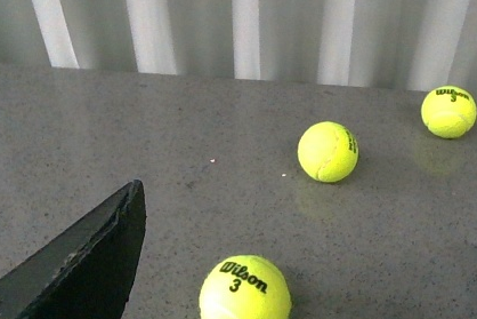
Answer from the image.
**Question:** Could you tell me the side and height adjustment to line the gripper up with the yellow tennis ball at column 244, row 293?
A. left: 4 cm, down: 21 cm
B. right: 4 cm, up: 21 cm
C. right: 4 cm, down: 21 cm
D. left: 4 cm, up: 21 cm
**Answer:** A. left: 4 cm, down: 21 cm

**Question:** Along the approach direction, how far must the gripper still advance to reach the yellow tennis ball at column 244, row 293?
A. 8 cm
B. 14 cm
**Answer:** B. 14 cm

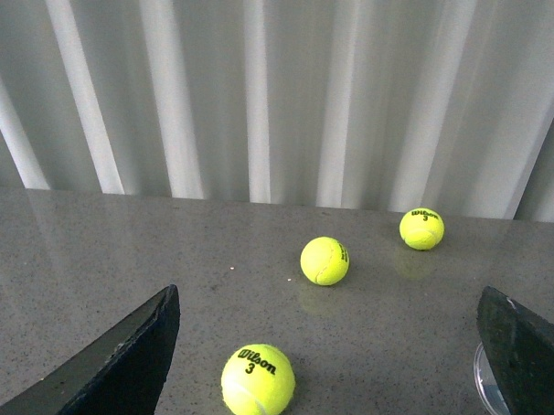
**Question:** Could you tell me the side and height adjustment to line the gripper up with the yellow tennis ball at column 257, row 377?
A. right: 4 cm, down: 21 cm
B. left: 4 cm, down: 21 cm
C. left: 4 cm, up: 21 cm
D. right: 4 cm, up: 21 cm
**Answer:** B. left: 4 cm, down: 21 cm

**Question:** Along the approach direction, how far must the gripper still advance to reach the yellow tennis ball at column 257, row 377?
A. 41 cm
B. 24 cm
C. 14 cm
D. 8 cm
**Answer:** C. 14 cm

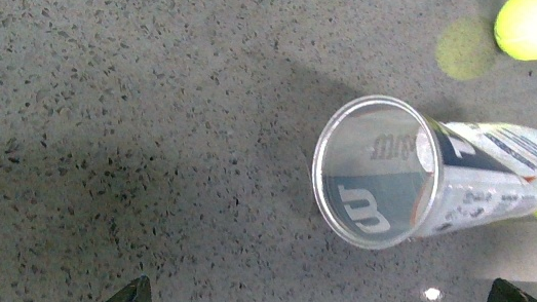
**Question:** Could you tell me the side and height adjustment to line the gripper up with the yellow tennis ball at column 535, row 23?
A. left: 23 cm, down: 3 cm
B. right: 23 cm, up: 3 cm
C. right: 23 cm, down: 3 cm
D. left: 23 cm, up: 3 cm
**Answer:** B. right: 23 cm, up: 3 cm

**Question:** Along the approach direction, how far must the gripper still advance to reach the yellow tennis ball at column 535, row 23?
A. 24 cm
B. 34 cm
C. 16 cm
D. 12 cm
**Answer:** B. 34 cm

